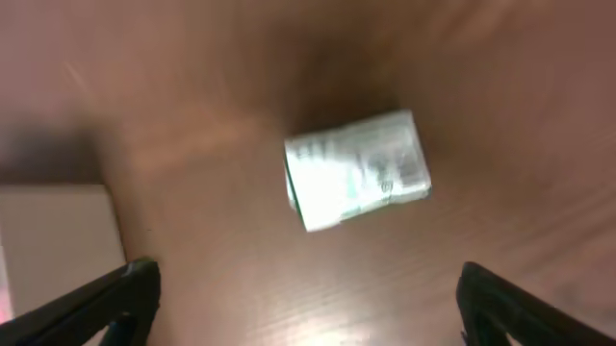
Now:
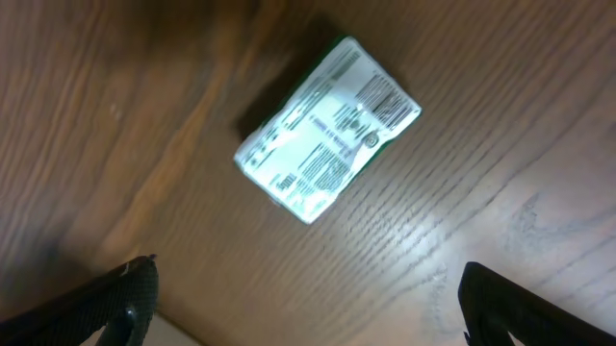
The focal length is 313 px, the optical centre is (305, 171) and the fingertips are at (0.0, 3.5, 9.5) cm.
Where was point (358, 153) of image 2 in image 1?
[372, 190]
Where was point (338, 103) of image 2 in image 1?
[379, 149]
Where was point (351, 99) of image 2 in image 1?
[389, 150]
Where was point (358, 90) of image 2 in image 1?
[396, 148]
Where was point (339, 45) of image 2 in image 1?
[401, 114]
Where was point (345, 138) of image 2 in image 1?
[368, 174]
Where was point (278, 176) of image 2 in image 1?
[308, 173]
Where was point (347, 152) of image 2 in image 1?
[365, 185]
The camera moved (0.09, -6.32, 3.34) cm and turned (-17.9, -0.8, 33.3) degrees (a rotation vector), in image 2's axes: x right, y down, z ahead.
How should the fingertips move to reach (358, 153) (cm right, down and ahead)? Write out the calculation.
In image 1: (372, 190)
Lens distortion: small
With the camera's turn undone = (372, 190) rotated by (17.9, 0.8, -33.3) degrees = (350, 52)
Shift in y = 52 − 153 = -101 px
Pixels from centre = 52 − 171 = -119 px
Depth = (focal length × move down − pixels from centre × move ahead) / shift = (313 × (-6.32) − (-119) × 3.34) / (-101) = (-1978.16 − (-397.46)) / (-101) = -1580.7 / (-101) = 15.7 cm
Right of the camera = (x − centre x) × depth / focal length = (358 − 305) × 15.7 / 313 = 2.7 cm
Down from the camera = (y − centre y) × depth / focal length = (153 − 171) × 15.7 / 313 = -0.9 cm
From the fingertips = (right, down, depth) − fingertips = (2.7, -0.9, 15.7) − (0.0, 3.5, 9.5) = (2.7, -4.4, 6.2) cm
Is that point where the fingertips would close? no
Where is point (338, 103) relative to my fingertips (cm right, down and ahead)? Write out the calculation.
In image 1: (379, 149)
Lens distortion: small
With the camera's turn undone = (379, 149) rotated by (17.9, 0.8, -33.3) degrees = (334, 7)
Shift in y = 7 − 103 = -96 px
Pixels from centre = 7 − 171 = -164 px
Depth = (focal length × move down − pixels from centre × move ahead) / shift = (313 × (-6.32) − (-164) × 3.34) / (-96) = (-1978.16 − (-547.76)) / (-96) = -1430.4 / (-96) = 14.9 cm
Right of the camera = (x − centre x) × depth / focal length = (338 − 305) × 14.9 / 313 = 1.6 cm
Down from the camera = (y − centre y) × depth / focal length = (103 − 171) × 14.9 / 313 = -3.2 cm
From the fingertips = (right, down, depth) − fingertips = (1.6, -3.2, 14.9) − (0.0, 3.5, 9.5) = (1.6, -6.7, 5.4) cm
Is that point where the fingertips would close? no
